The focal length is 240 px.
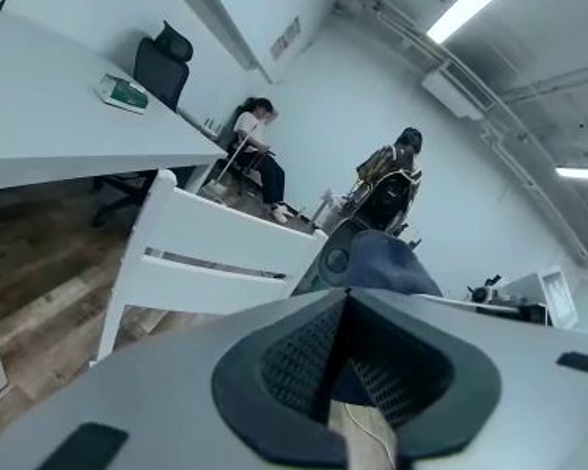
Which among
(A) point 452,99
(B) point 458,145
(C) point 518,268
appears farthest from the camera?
(C) point 518,268

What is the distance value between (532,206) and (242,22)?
5235 mm

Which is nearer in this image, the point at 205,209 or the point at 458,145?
the point at 205,209

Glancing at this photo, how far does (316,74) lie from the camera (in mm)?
2878

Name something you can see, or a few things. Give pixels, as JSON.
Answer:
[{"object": "cloth", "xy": [389, 261]}]

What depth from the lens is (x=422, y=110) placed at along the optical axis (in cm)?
281.1

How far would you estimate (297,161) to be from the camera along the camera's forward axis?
10.789ft

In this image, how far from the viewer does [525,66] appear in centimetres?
142.4

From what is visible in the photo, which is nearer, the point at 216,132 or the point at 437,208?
the point at 216,132

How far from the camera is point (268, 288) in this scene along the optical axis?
1.706 feet

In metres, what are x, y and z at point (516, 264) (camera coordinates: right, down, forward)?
(4.082, 0.809, 3.337)

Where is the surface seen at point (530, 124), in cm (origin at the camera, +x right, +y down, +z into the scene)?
(371.5, -158.2, 229.9)

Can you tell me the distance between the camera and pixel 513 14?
994 mm

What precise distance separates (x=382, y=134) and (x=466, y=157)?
1454mm

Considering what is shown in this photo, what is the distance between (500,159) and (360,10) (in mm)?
3300

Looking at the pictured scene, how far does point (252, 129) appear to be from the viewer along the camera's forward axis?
8.002 ft

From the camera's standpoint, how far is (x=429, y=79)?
2.351m

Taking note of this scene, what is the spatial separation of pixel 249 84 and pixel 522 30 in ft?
10.679
